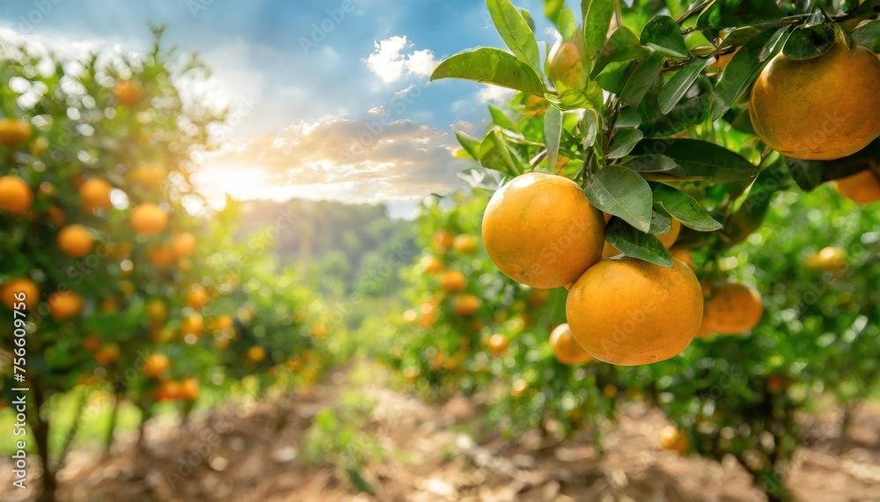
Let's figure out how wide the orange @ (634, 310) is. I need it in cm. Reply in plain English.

To grasp the orange @ (634, 310), the gripper must open about 7.3 cm.

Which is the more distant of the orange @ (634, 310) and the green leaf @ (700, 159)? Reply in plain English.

Between the green leaf @ (700, 159) and the orange @ (634, 310), the one that lies farther from the camera is the green leaf.

